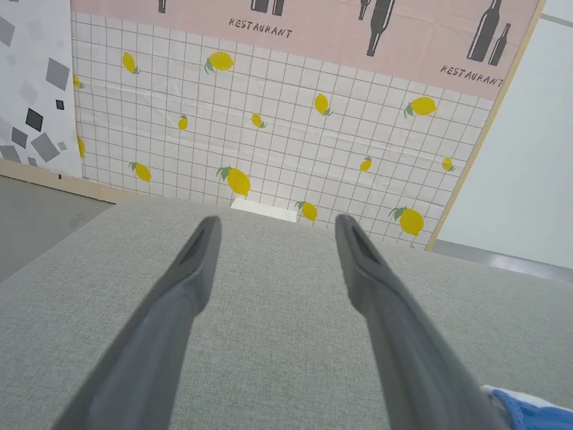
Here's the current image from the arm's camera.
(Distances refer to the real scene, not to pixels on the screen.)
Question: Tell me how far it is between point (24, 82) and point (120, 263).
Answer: It's about 97.1 centimeters.

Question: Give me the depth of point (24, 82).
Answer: Roughly 83.4 centimeters.

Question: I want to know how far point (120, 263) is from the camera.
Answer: About 30.7 centimeters from the camera.

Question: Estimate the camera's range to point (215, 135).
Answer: 88.6 centimeters from the camera.

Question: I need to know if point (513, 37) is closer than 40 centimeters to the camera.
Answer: No.

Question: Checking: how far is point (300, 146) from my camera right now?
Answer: Somewhere near 88.7 centimeters.

